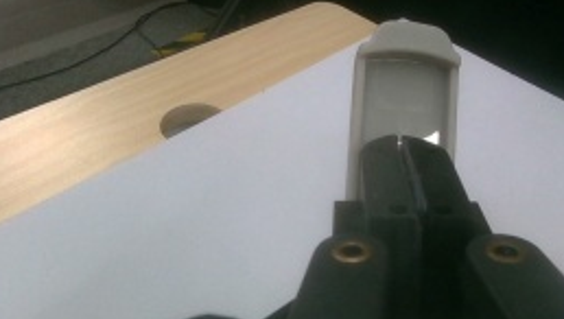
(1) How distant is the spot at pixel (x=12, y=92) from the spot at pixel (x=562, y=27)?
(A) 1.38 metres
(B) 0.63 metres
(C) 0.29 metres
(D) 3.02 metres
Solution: A
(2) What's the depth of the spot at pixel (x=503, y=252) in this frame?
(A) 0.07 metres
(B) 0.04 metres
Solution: A
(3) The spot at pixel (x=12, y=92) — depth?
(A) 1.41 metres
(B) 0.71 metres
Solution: A
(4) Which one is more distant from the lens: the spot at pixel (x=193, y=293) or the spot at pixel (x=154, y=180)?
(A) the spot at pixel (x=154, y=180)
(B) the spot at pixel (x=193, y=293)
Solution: A
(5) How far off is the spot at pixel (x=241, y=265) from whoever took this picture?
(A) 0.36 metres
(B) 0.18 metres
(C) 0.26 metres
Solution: C
